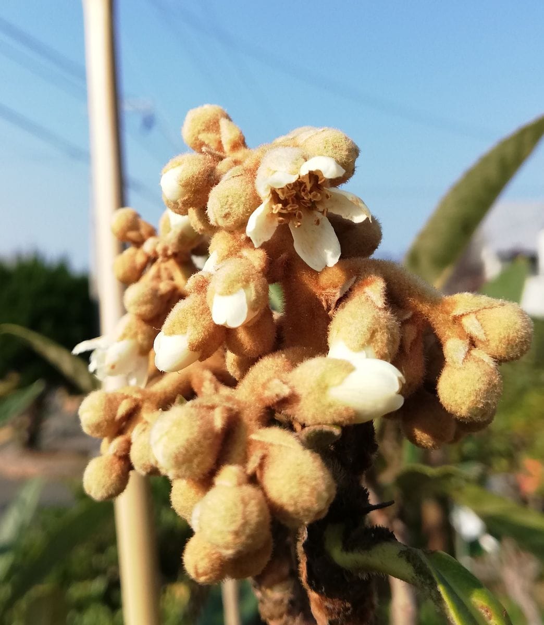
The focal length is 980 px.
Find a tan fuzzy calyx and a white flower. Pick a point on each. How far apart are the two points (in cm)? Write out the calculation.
Tan fuzzy calyx: at (291, 477), depth: about 11.1 cm
White flower: at (302, 203), depth: about 13.1 cm
Offset in the image plane: about 3.3 cm
Depth offset = 13.1 - 11.1 = 2.0 cm
Distance = sqrt(offset in the image plane^2 + depth offset^2) = sqrt(3.3^2 + 2.0^2) = 3.9 cm
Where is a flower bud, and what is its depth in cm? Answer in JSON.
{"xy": [344, 391], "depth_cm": 11.8}
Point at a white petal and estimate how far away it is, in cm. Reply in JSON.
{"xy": [371, 388], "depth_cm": 11.7}
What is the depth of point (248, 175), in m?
0.13
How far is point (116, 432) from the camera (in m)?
0.14
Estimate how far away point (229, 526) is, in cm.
10.8
